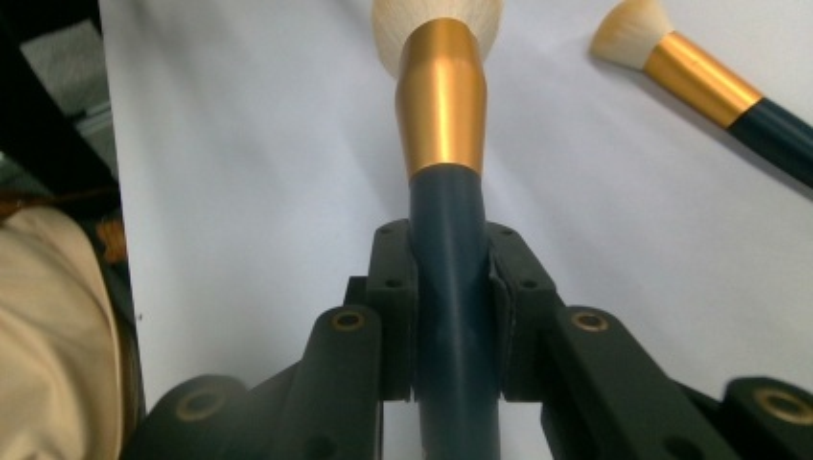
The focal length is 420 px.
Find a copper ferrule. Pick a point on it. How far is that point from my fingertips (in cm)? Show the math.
Where the fingertips would meet: pixel (438, 253), depth ≈ 11.2 cm
Copper ferrule: pixel (681, 68), depth ≈ 18.0 cm
Ahead = object depth - fingertip depth = 18.0 - 11.2 = 6.8 cm
Right of the fingertips ≈ 11.1 cm
Down from the fingertips ≈ -7.7 cm
Distance = √(ahead² + right² + down²) = √(6.8² + 11.1² + (-7.7)²) = 15.1 cm
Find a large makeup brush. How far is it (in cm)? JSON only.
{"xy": [639, 43], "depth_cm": 18.6}
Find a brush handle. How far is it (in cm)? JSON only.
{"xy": [766, 129], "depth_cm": 16.5}
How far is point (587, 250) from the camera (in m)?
0.167
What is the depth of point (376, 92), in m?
0.216
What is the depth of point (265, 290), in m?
0.176
